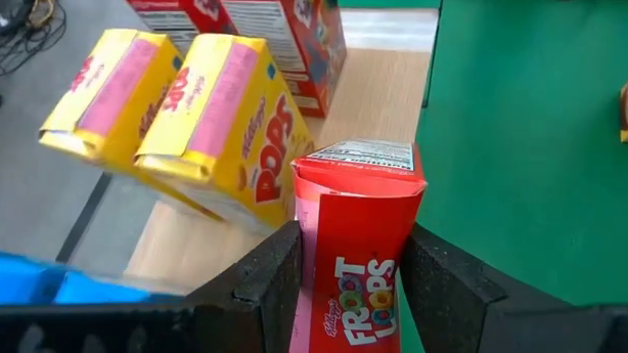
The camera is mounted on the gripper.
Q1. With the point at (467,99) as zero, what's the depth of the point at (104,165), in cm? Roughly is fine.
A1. -25 cm.

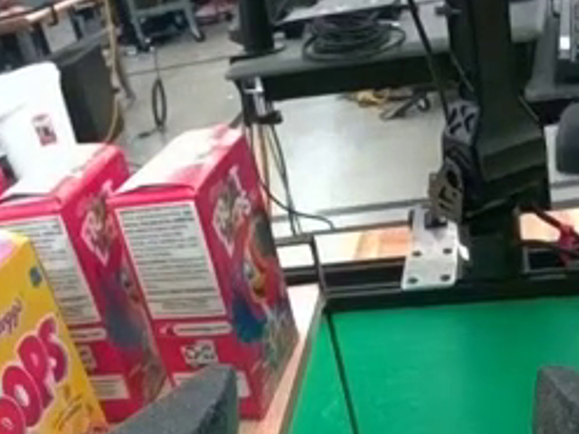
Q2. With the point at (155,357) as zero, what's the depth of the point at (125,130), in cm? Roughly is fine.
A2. 401 cm.

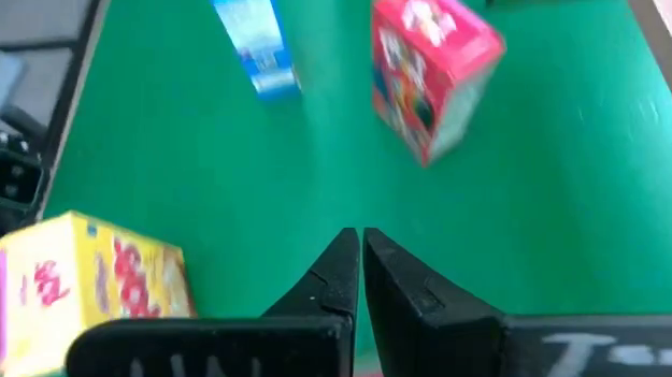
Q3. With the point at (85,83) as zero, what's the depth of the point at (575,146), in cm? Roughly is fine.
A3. -9 cm.

